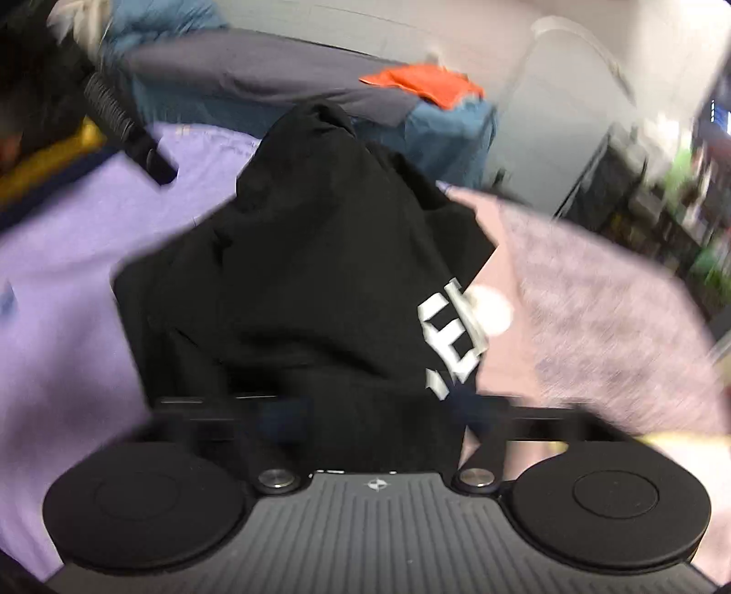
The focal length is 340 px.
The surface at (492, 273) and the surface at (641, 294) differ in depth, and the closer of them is the surface at (492, 273).
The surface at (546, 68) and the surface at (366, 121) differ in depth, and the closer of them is the surface at (366, 121).
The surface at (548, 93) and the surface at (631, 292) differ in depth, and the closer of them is the surface at (631, 292).
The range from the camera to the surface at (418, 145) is 0.745 metres.
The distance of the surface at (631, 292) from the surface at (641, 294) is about 0.028 metres.
